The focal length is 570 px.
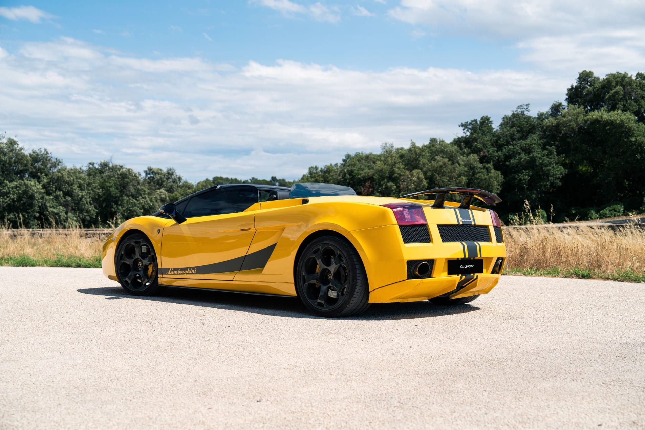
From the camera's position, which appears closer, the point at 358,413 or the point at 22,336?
the point at 358,413

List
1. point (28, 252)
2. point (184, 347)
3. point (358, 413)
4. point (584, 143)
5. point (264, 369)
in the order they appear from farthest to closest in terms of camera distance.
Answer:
1. point (584, 143)
2. point (28, 252)
3. point (184, 347)
4. point (264, 369)
5. point (358, 413)

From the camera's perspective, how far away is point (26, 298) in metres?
6.98

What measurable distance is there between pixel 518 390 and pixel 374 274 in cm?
203

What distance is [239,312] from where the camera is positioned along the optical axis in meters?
5.80

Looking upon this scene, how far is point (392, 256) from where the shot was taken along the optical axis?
4.95 meters

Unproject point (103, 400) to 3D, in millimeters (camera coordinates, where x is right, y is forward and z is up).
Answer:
(-1170, 3064, -992)

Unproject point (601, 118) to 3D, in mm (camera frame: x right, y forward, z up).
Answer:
(26766, 54875, 9263)

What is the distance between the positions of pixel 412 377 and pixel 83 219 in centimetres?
7034

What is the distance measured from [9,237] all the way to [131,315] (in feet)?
38.6

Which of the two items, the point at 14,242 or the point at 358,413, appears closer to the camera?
the point at 358,413

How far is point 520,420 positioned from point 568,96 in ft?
237

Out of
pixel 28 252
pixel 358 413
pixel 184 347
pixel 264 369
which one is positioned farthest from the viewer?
pixel 28 252

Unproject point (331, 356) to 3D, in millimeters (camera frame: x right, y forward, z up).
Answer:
(62, 3893, -963)

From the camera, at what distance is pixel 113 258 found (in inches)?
295

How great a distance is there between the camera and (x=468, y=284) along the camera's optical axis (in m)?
5.50

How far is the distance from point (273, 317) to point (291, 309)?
56 centimetres

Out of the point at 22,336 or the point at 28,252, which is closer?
the point at 22,336

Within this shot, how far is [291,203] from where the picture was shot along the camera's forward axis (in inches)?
231

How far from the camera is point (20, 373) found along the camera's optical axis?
3.61m

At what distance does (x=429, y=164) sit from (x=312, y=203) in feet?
196

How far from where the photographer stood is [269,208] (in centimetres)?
606

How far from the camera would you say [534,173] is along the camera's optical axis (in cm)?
5978
